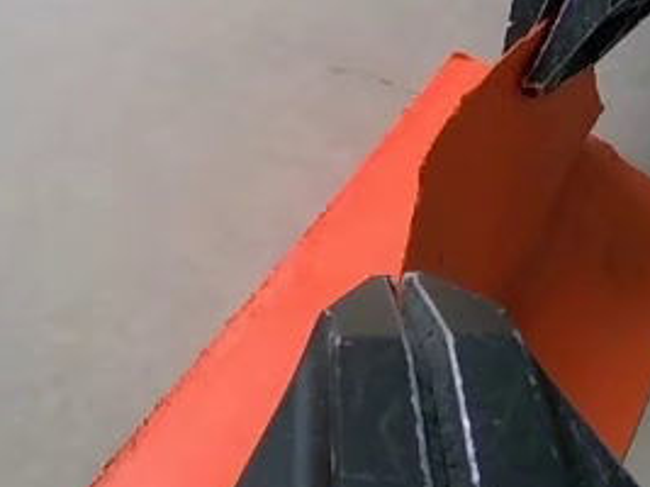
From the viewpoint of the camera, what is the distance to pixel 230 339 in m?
0.169

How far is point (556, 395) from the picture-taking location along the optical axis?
0.072m

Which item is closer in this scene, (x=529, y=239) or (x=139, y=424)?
(x=139, y=424)

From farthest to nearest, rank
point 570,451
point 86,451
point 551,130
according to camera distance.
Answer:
1. point 551,130
2. point 86,451
3. point 570,451

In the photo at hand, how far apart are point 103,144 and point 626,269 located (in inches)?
4.31

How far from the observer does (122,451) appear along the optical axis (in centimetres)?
15.4

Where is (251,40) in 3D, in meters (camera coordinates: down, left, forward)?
(-0.045, 0.016, 0.213)

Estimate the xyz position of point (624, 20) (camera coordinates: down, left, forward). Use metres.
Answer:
(-0.038, -0.052, 0.166)

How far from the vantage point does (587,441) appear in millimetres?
69

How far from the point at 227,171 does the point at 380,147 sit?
0.033 m

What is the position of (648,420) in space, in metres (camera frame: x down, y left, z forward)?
(0.033, -0.061, 0.181)

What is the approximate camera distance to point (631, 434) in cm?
17.8

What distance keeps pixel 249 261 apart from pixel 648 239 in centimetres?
8.7

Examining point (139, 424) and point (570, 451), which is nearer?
point (570, 451)

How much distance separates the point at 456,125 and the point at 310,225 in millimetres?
44

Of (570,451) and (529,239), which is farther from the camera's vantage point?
(529,239)

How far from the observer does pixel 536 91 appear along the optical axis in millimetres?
170

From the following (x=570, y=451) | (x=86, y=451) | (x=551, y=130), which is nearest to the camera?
(x=570, y=451)

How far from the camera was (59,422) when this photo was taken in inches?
6.11

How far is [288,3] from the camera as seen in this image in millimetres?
222

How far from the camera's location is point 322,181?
195 millimetres
